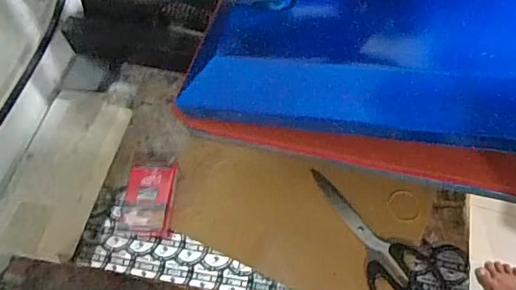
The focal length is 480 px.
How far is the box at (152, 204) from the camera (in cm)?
54.7
